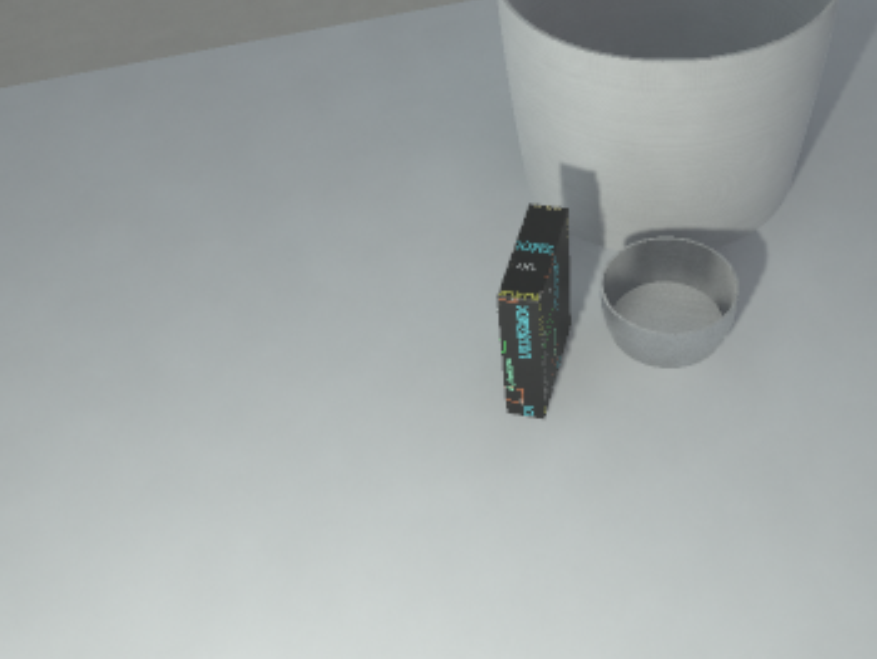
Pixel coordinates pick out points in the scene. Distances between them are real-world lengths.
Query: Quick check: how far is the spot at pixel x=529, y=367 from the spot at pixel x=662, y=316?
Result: Roughly 13 centimeters
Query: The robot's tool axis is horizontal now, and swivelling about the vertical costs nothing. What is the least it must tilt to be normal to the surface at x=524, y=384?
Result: Roughly 0°
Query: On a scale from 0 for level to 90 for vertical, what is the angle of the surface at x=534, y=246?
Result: Roughly 0°
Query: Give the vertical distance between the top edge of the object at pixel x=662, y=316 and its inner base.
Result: Roughly 4 centimeters
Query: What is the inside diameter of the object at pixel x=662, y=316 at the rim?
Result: Roughly 9 centimeters
